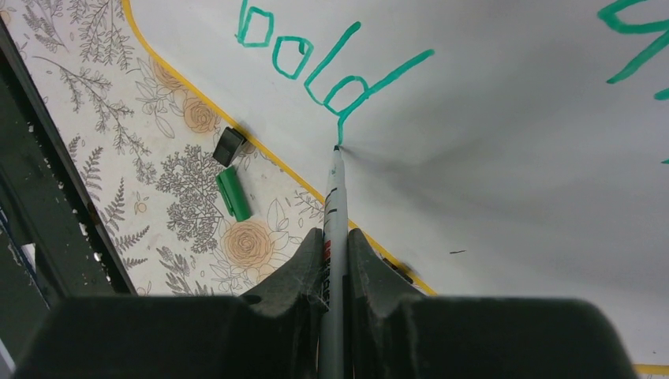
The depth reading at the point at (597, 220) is 127 mm.
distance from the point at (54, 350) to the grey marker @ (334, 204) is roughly 117 mm
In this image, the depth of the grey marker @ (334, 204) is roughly 145 mm.
